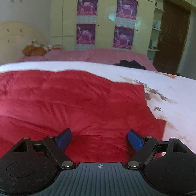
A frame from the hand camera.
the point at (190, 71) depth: 78 inches
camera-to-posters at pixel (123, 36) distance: 74 inches
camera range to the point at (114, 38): 76 inches
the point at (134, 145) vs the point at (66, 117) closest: the point at (134, 145)
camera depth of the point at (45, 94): 8 inches
